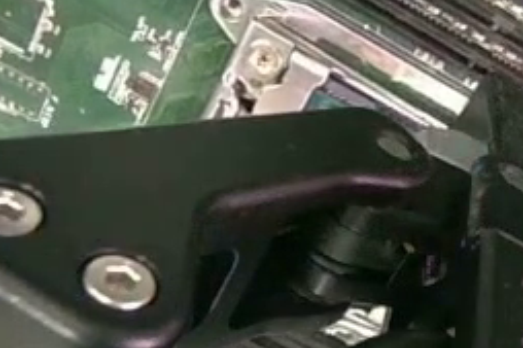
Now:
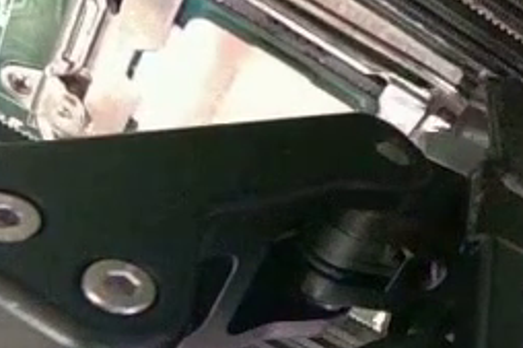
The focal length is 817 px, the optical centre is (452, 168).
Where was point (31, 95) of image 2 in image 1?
hidden
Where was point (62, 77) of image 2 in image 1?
hidden
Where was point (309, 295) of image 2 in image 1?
on the gripper
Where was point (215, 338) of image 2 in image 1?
on the gripper
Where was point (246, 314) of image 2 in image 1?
on the gripper
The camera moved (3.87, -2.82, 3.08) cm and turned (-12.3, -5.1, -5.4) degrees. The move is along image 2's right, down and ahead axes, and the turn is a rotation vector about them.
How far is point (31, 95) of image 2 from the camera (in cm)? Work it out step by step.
In image 1: hidden, so can't triangulate
Depth ≈ 18.8 cm
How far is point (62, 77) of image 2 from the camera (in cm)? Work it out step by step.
In image 1: hidden, so can't triangulate
Depth ≈ 17.5 cm
